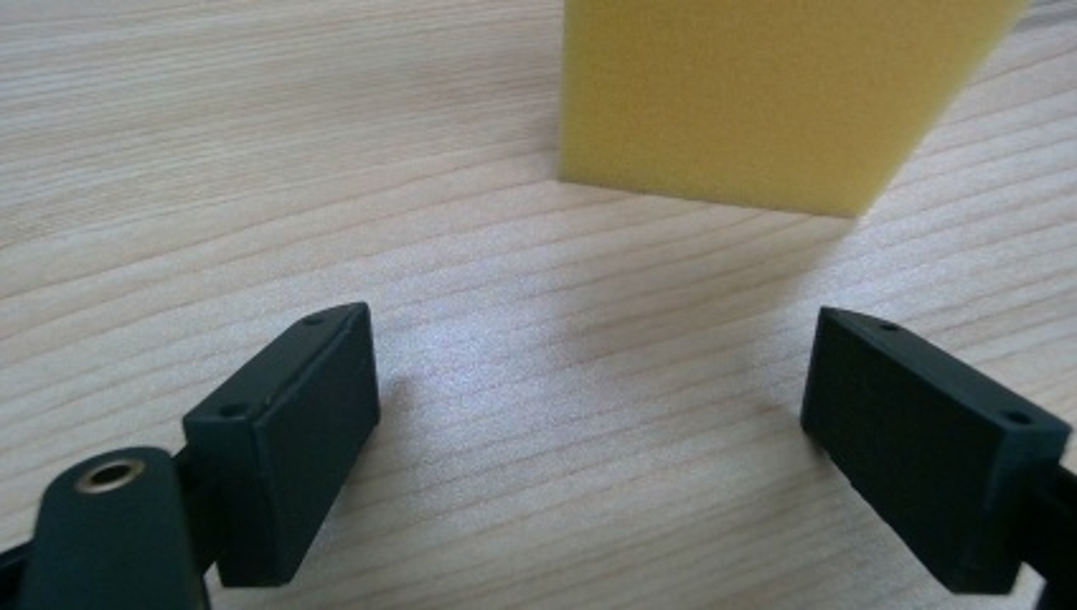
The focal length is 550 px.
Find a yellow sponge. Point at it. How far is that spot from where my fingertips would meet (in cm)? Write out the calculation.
Where the fingertips would meet: at (585, 342), depth ≈ 11.4 cm
Yellow sponge: at (758, 102), depth ≈ 10.2 cm
Ahead = object depth - fingertip depth = 10.2 - 11.4 = -1.2 cm
Right of the fingertips ≈ 3.1 cm
Down from the fingertips ≈ -4.5 cm
Straight-line distance = √(ahead² + right² + down²) = √((-1.2)² + 3.1² + (-4.5)²) = 5.6 cm
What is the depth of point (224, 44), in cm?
15.3
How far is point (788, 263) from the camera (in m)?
0.120
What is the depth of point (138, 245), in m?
0.121
